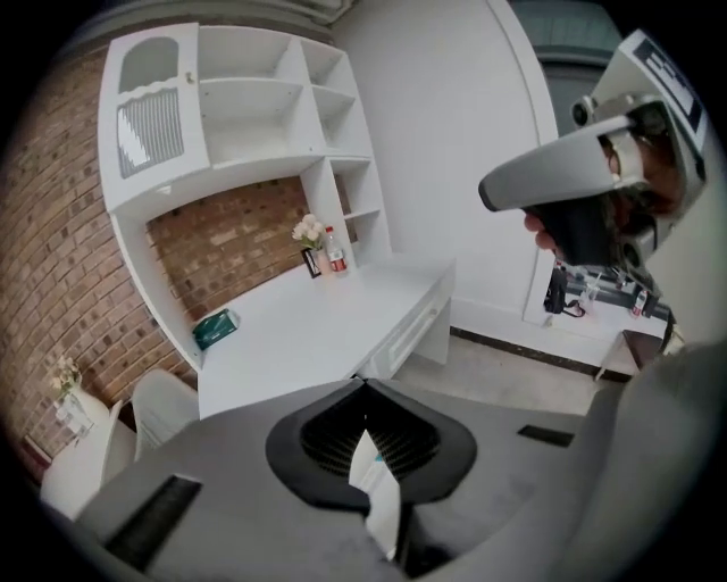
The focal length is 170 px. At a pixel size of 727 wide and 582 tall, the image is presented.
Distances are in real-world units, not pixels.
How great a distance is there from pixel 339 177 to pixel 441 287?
87.4cm

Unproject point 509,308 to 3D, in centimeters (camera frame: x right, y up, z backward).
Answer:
(91.5, -12.0, -88.6)

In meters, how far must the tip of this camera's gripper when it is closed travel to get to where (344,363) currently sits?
0.27

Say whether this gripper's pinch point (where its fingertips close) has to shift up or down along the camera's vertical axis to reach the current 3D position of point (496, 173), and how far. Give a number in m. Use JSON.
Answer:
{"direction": "up", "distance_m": 0.120}

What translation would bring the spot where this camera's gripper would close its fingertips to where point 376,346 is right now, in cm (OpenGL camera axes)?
(2.0, -7.7, -27.2)

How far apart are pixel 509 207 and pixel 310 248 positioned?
0.87 m

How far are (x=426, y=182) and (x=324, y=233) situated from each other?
717mm

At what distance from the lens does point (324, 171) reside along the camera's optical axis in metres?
0.61

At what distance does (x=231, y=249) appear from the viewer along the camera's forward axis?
0.65 meters

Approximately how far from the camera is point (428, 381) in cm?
101.9

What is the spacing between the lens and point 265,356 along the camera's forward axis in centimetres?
41.3

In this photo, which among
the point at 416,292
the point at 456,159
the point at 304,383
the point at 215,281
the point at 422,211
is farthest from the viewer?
the point at 422,211

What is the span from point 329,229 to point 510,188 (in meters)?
0.70

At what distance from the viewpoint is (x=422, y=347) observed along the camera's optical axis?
1.16 meters

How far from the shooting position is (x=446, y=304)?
2.841ft

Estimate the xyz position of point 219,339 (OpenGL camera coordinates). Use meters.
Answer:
(-0.543, -0.187, -0.517)

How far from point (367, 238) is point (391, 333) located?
0.74m

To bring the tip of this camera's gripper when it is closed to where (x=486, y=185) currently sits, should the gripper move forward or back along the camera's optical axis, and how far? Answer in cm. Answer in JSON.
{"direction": "back", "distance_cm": 2.8}

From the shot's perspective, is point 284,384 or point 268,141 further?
point 268,141

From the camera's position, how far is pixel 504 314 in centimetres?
91.5

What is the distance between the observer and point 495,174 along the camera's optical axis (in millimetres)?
73

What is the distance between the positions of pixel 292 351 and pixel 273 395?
126mm

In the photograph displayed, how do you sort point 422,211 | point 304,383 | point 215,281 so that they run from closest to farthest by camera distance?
1. point 304,383
2. point 215,281
3. point 422,211

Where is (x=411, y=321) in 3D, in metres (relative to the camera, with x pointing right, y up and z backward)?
(0.142, -0.094, -0.496)

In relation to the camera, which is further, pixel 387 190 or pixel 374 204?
pixel 387 190

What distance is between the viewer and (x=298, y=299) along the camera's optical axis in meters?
0.69

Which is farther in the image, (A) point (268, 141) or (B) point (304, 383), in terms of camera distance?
(A) point (268, 141)
